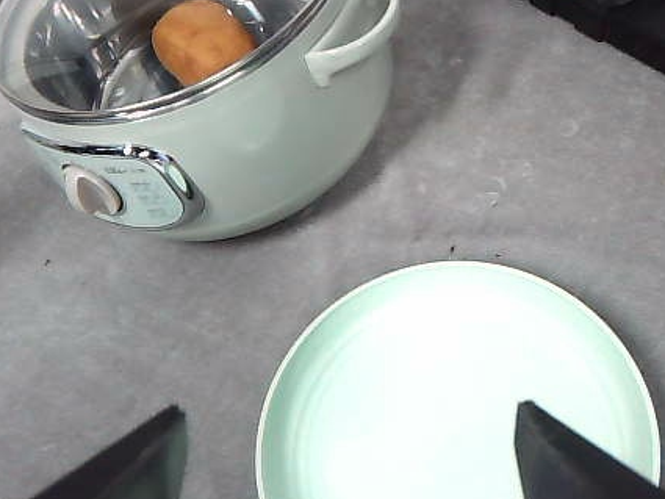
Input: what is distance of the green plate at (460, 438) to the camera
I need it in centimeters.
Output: It's 36.9 cm away.
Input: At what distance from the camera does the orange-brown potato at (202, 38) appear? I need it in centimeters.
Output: Maybe 46.8 cm.
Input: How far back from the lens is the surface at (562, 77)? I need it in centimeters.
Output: 49.4 cm, roughly.
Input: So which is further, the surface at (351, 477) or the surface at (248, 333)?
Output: The surface at (248, 333) is deeper.
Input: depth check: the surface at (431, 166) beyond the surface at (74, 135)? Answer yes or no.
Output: yes
